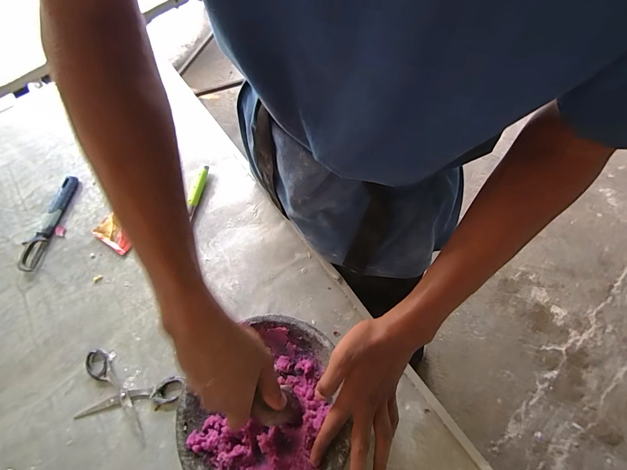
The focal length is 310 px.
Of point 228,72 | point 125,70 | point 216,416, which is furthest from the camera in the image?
point 228,72

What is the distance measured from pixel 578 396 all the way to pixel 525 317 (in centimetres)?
26.6

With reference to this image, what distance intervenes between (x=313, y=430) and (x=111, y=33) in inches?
15.48

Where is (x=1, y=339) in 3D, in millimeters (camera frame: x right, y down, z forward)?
(-466, 157, 456)

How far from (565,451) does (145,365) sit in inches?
47.44

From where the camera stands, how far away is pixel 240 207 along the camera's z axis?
532 mm

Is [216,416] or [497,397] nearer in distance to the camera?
[216,416]

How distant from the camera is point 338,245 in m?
0.425

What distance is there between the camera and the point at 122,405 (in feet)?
1.335

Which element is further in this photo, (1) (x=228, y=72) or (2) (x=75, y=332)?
(1) (x=228, y=72)

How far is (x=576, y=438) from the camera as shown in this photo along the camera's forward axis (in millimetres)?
928

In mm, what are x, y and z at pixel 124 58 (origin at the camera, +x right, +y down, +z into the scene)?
(-131, -123, 212)

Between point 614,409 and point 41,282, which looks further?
point 614,409

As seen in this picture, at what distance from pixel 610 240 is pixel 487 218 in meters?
1.342

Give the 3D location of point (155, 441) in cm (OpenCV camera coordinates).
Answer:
(-20.1, 26.3, 38.8)

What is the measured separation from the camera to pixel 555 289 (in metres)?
1.118

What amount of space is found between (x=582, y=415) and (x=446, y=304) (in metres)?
1.062

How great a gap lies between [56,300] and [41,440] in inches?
7.55

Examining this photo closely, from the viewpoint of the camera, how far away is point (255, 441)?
13.71 inches

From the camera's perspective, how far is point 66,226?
0.536 meters

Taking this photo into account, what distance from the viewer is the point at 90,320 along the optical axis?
1.530ft

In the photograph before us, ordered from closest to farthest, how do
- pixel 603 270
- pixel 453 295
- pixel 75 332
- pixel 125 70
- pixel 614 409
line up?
pixel 125 70 < pixel 453 295 < pixel 75 332 < pixel 614 409 < pixel 603 270

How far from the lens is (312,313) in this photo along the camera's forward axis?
1.461 feet
